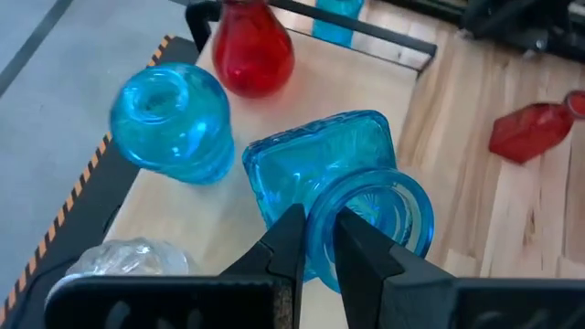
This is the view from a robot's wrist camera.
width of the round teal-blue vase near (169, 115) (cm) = 6.8
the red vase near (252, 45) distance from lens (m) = 0.209
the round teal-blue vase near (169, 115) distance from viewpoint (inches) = 6.5
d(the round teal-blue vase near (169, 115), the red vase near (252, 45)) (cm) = 8.3
